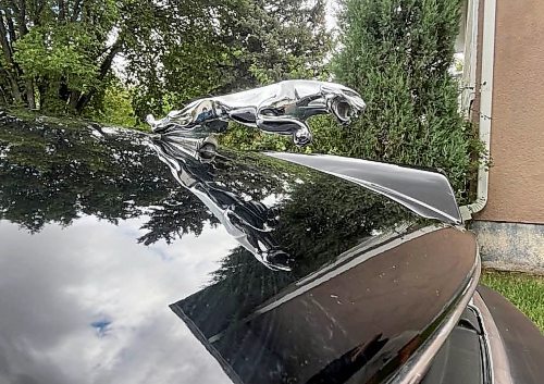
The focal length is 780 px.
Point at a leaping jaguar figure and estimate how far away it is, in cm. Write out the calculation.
Position in the image: (264, 109)
Opposite edges: (149, 122), (362, 100)
Size in pixels = √((362 - 149)² + (122 - 100)²) = 214 px
Actual size ≈ 18.0 cm
Depth = focal length · actual size / size in pixels = 780 · 18.0 / 214 = 65.6 cm
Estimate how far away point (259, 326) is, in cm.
45.1
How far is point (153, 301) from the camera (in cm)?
45.3
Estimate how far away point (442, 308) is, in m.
0.518
